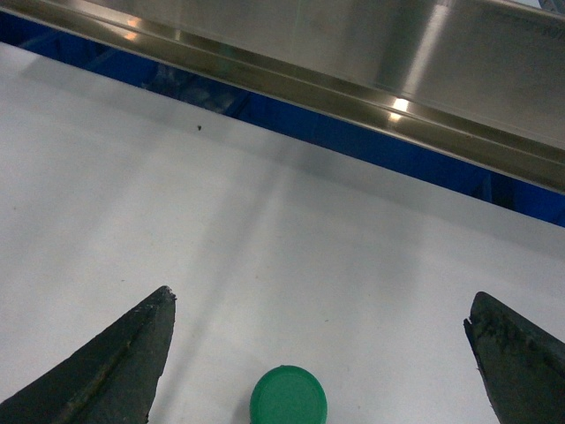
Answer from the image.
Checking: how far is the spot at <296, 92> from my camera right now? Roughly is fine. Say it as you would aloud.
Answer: twenty-seven centimetres
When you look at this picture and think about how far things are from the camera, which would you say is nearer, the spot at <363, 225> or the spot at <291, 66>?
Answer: the spot at <291, 66>
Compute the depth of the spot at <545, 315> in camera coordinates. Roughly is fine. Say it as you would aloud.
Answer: twenty-nine centimetres
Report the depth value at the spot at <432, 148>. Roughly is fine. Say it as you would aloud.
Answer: twenty-six centimetres
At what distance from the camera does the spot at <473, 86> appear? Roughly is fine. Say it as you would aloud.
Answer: twenty-three centimetres
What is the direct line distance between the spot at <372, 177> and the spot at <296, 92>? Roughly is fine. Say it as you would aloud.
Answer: twelve centimetres
